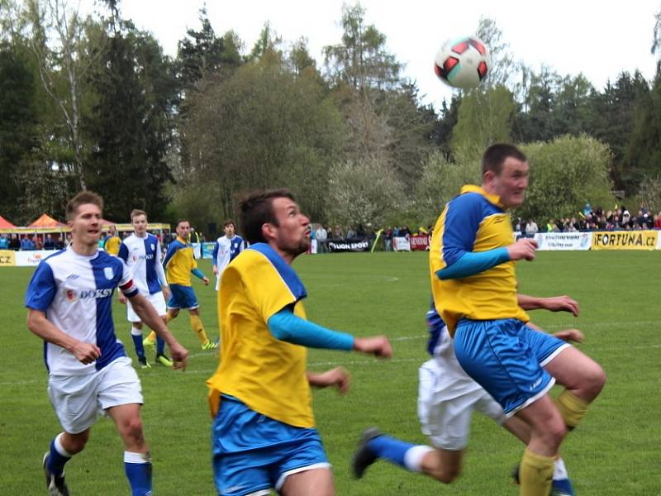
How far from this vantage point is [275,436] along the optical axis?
3.82 m

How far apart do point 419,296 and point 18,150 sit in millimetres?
46764

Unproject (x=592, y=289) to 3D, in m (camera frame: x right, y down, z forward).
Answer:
(5.56, 0.89, 19.77)

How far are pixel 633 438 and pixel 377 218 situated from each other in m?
49.1

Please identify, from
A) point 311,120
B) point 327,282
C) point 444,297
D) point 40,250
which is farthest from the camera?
point 311,120

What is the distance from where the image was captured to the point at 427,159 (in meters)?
62.1

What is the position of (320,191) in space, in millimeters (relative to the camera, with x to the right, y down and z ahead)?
(-627, -3438, 56469)

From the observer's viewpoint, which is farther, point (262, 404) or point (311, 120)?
point (311, 120)

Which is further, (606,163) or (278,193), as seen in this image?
(606,163)

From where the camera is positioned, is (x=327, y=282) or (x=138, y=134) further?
(x=138, y=134)

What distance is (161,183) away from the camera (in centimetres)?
6050

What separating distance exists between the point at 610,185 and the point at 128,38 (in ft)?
108

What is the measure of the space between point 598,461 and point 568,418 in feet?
4.87

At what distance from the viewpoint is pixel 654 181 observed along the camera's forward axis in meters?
54.6

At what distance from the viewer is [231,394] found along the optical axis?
3.89 m

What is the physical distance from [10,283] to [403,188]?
114 feet

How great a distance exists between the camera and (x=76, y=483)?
21.0ft

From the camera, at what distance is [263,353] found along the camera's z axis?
3.89m

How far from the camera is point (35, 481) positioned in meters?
6.50

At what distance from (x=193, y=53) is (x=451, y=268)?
7412 cm

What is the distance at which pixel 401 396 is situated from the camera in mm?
8984

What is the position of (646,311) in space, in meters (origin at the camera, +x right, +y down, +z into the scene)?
(5.28, 1.06, 15.53)

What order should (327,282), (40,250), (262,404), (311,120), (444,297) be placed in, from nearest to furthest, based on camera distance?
(262,404) < (444,297) < (327,282) < (40,250) < (311,120)
